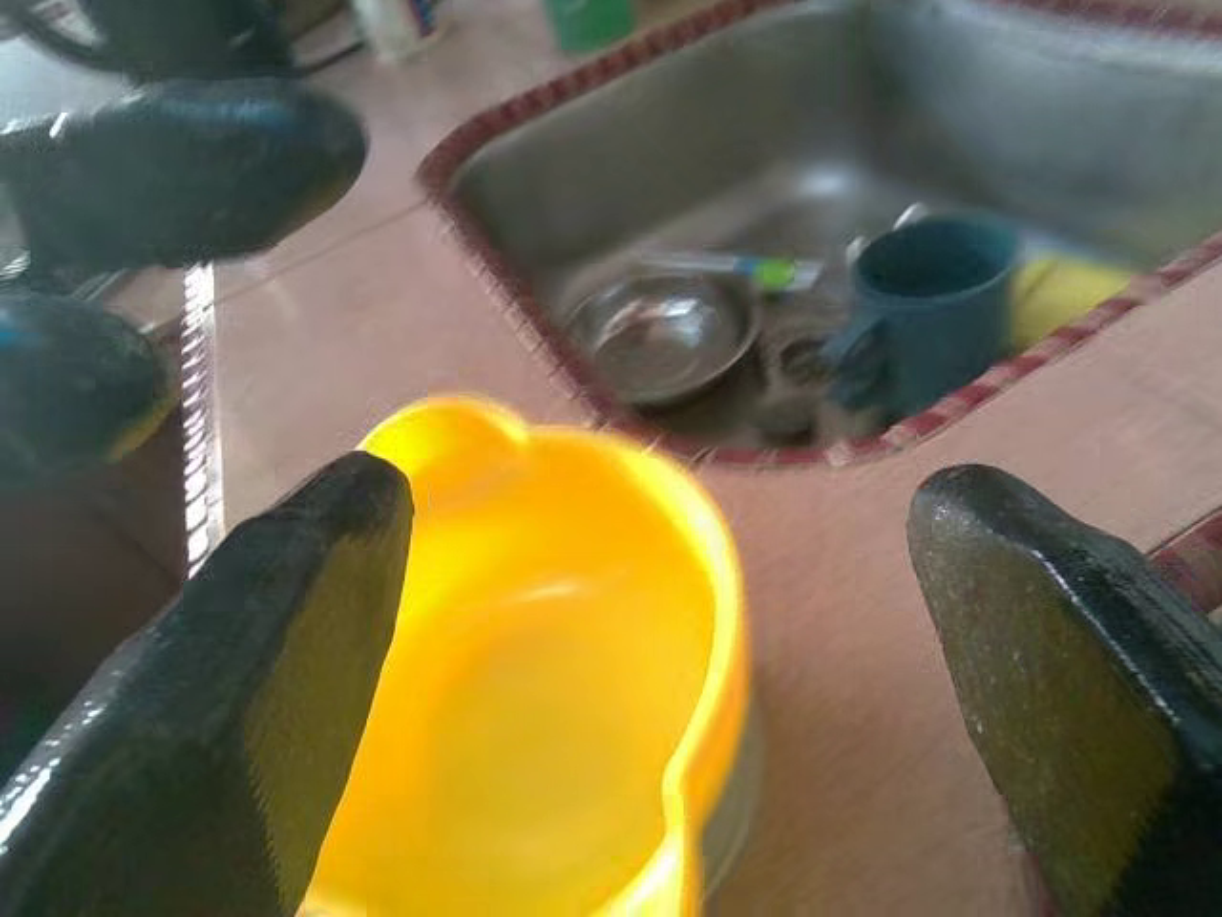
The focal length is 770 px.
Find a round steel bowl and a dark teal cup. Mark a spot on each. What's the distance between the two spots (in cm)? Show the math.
Round steel bowl: at (663, 335), depth ≈ 55.3 cm
Dark teal cup: at (927, 329), depth ≈ 37.8 cm
Gap in the image plane ≈ 12.0 cm
Depth gap = 55.3 - 37.8 = 17.5 cm
Straight-line distance = √(gap in the image plane² + depth gap²) = √(12.0² + 17.5²) = 21.2 cm
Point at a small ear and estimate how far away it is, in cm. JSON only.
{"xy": [180, 793], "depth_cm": 5.4}
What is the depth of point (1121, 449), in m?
0.207
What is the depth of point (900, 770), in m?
0.167
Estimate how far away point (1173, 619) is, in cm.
6.4
